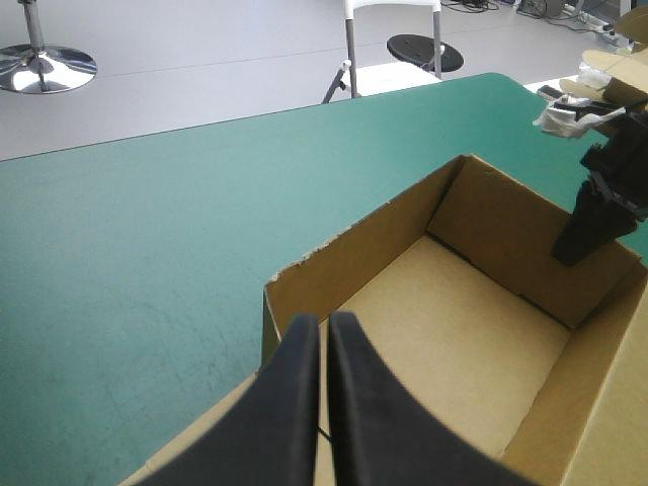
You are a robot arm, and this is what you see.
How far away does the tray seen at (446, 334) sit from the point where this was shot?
roughly 45.9 cm
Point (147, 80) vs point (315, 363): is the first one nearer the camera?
no
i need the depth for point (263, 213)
roughly 56.4 cm
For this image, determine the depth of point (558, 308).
roughly 49.3 cm
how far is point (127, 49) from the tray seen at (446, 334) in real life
roughly 257.8 cm
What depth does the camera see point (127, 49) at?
roughly 257.9 cm
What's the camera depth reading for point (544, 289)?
roughly 49.4 cm
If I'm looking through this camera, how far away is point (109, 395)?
roughly 38.1 cm
